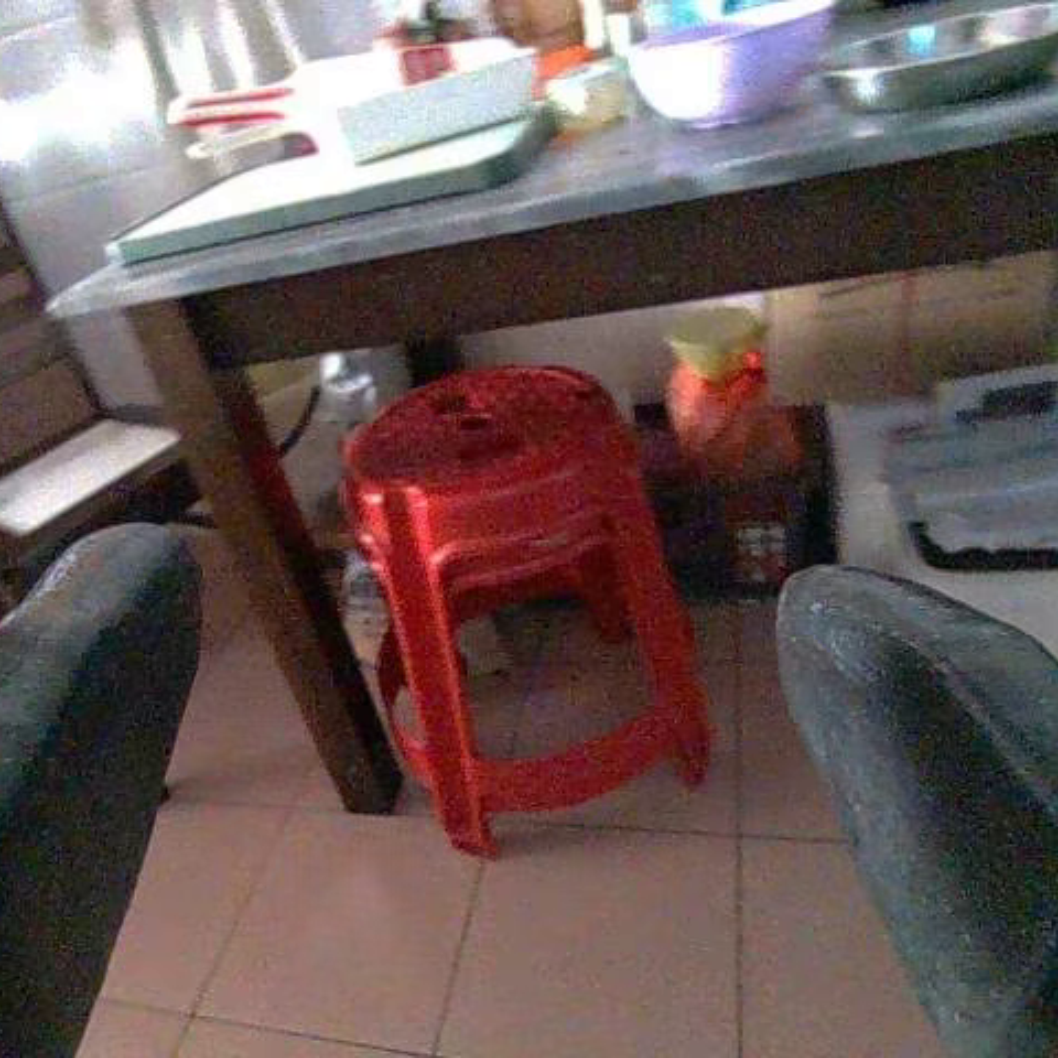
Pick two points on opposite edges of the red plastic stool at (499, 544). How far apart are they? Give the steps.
Actual span ≈ 47.3 cm
Edge pixels: (448, 378), (579, 802)
Apparent span = √((579 - 448)² + (802 - 378)²) = 444 px
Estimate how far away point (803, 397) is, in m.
1.057
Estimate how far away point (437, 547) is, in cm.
81.1
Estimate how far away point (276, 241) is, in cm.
67.5
